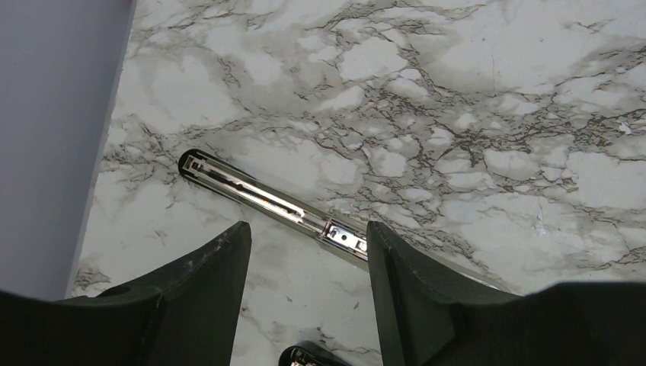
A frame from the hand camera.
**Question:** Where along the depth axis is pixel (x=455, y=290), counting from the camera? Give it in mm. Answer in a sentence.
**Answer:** From the lens, pixel (x=455, y=290) is about 72 mm away.

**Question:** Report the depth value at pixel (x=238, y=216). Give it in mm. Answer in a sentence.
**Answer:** The distance from the camera to pixel (x=238, y=216) is 293 mm.

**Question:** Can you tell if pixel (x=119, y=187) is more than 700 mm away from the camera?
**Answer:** No

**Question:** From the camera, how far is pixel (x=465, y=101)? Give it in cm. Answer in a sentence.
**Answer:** Pixel (x=465, y=101) appears at a camera distance of 27.0 cm.

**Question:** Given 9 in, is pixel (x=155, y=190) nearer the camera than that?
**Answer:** No

